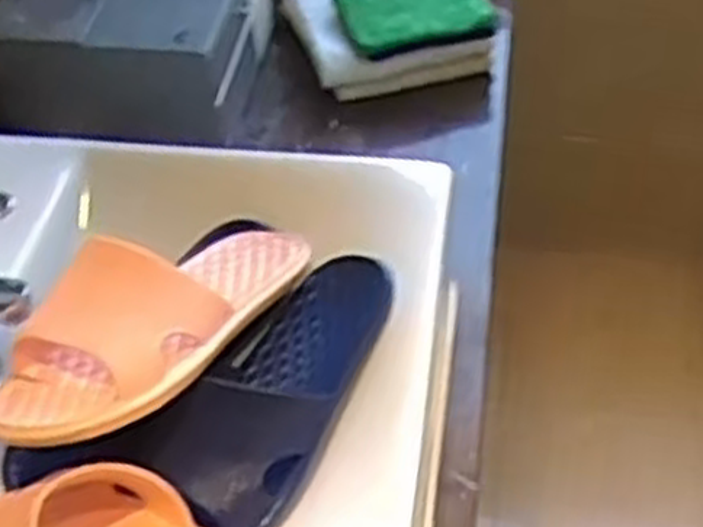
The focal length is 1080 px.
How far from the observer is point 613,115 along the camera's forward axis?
5.202 feet

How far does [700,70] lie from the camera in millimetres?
1503

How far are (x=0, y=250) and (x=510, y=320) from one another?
3.801 feet

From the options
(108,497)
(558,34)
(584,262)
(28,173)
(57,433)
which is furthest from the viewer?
(584,262)

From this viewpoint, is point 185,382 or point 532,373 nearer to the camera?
point 185,382

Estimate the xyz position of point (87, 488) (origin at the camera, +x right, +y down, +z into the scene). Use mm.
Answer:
(-169, 144, 709)

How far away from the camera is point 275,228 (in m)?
0.840

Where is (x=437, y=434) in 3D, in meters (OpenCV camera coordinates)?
(0.065, 0.129, 0.819)

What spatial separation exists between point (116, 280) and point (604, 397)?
4.788 feet

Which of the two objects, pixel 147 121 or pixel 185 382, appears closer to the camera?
pixel 185 382

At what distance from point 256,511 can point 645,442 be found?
1.497 m

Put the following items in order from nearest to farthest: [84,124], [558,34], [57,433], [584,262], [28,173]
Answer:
[57,433]
[28,173]
[84,124]
[558,34]
[584,262]

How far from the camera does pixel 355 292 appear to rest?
0.789 metres

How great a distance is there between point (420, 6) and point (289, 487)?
568mm

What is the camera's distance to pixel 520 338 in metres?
1.917

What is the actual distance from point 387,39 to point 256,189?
296 mm

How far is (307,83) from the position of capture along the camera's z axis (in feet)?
3.671

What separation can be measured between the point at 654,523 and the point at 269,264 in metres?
1.558

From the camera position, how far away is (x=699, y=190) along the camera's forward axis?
1.688m

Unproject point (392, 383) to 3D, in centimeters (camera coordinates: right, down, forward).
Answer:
(2.9, 8.3, 74.7)

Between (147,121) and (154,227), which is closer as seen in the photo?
(154,227)

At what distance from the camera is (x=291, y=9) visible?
1147mm

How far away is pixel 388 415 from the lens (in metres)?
0.732
